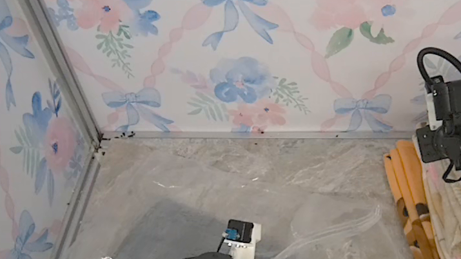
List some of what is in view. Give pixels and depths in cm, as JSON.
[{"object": "grey fleece blanket", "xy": [150, 238], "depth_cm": 98.9}]
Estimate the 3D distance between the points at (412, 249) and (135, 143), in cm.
73.0
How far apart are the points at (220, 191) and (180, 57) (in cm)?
31.9
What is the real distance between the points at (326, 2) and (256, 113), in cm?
33.8
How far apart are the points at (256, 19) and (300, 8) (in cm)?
9.7
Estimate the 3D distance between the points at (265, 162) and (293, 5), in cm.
37.1
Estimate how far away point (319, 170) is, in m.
1.168
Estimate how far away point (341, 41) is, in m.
1.075
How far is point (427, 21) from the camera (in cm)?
103.3
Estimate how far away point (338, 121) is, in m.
1.251
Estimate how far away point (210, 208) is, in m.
1.096
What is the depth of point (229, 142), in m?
1.226
